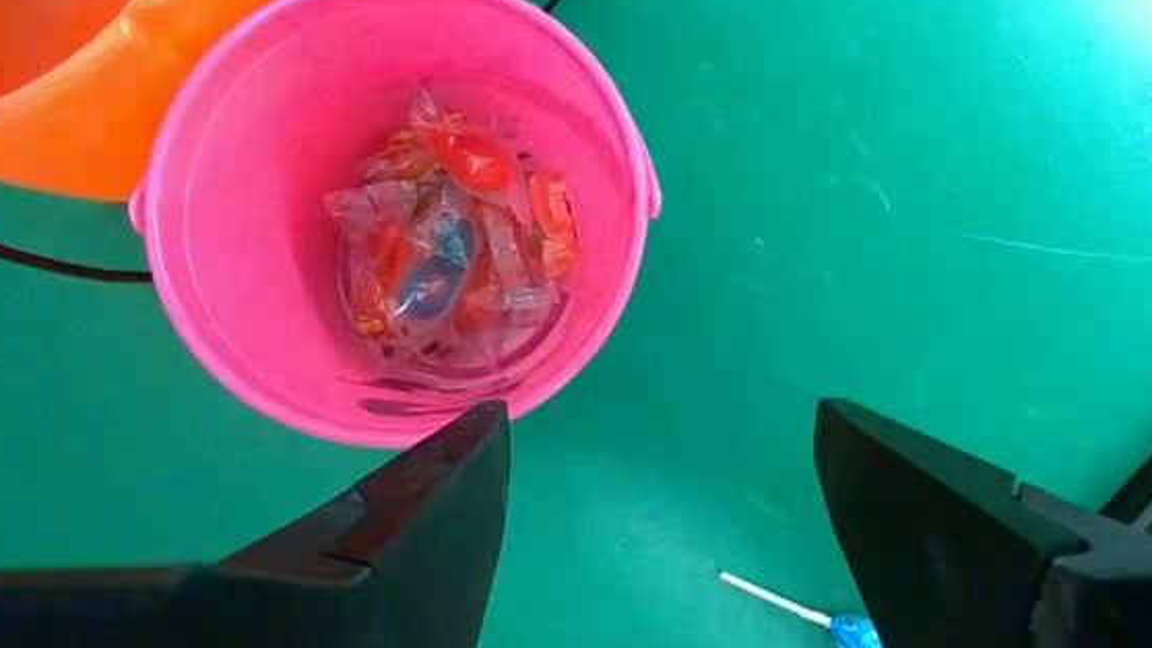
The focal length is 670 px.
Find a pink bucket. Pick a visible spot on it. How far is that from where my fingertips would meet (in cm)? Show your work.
Where the fingertips would meet: pixel (674, 428), depth ≈ 10.9 cm
Pink bucket: pixel (294, 98), depth ≈ 23.0 cm
Ahead = object depth - fingertip depth = 23.0 - 10.9 = 12.1 cm
Right of the fingertips ≈ -12.0 cm
Down from the fingertips ≈ -9.4 cm
Straight-line distance = √(ahead² + right² + down²) = √(12.1² + (-12.0)² + (-9.4)²) = 19.5 cm
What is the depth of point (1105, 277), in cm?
34.0
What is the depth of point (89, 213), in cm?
30.5
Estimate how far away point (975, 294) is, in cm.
33.4
